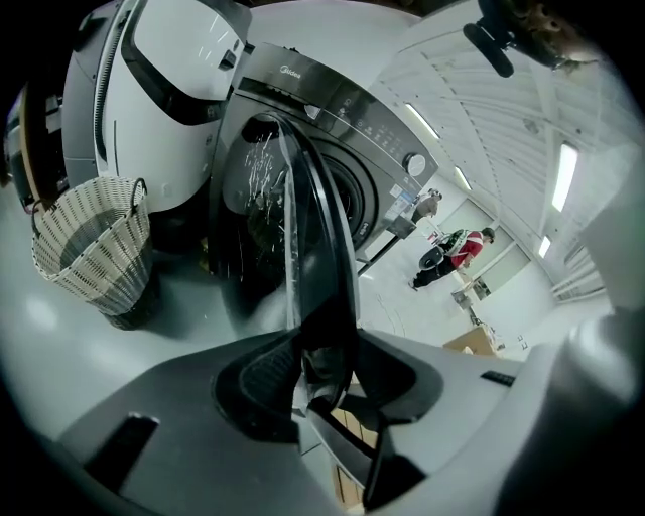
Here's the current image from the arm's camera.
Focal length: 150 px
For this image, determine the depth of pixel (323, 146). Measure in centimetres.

31.9 centimetres

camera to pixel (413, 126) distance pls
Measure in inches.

115.5 inches

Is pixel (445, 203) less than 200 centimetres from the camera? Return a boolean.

false

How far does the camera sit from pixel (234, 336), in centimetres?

54.5 centimetres

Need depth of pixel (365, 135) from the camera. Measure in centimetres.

30.3 centimetres

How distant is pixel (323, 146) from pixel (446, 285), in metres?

4.440 metres

